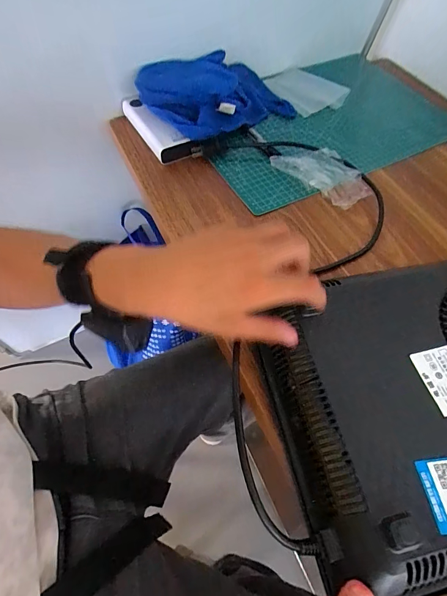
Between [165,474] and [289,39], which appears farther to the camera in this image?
[289,39]

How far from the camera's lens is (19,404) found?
46.7cm

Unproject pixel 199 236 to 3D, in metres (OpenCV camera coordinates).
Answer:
(-0.019, -0.048, 0.269)

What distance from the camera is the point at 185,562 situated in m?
0.416

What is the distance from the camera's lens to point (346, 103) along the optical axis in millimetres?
601

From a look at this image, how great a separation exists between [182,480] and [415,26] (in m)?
1.206

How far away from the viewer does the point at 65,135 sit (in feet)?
2.450

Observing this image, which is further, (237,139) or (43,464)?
(237,139)

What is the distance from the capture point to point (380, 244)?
0.441 meters

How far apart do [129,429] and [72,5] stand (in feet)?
1.571

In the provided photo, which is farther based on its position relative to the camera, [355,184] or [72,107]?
[72,107]

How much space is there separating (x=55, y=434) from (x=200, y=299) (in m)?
0.313

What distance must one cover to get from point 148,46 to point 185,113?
122 mm

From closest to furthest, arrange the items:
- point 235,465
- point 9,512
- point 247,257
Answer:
point 247,257
point 9,512
point 235,465

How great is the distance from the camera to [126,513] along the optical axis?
1.383 feet

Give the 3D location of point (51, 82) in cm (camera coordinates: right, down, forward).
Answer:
(-30.3, -38.1, 59.6)

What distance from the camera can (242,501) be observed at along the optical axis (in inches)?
35.99

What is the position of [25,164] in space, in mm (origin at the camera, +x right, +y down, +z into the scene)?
(-537, -361, 917)

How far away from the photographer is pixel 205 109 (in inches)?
20.82

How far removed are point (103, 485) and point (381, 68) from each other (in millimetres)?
883

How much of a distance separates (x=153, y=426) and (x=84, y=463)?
0.098m

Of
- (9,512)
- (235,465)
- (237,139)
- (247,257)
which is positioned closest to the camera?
(247,257)

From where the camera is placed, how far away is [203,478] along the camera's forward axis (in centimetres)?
95.0
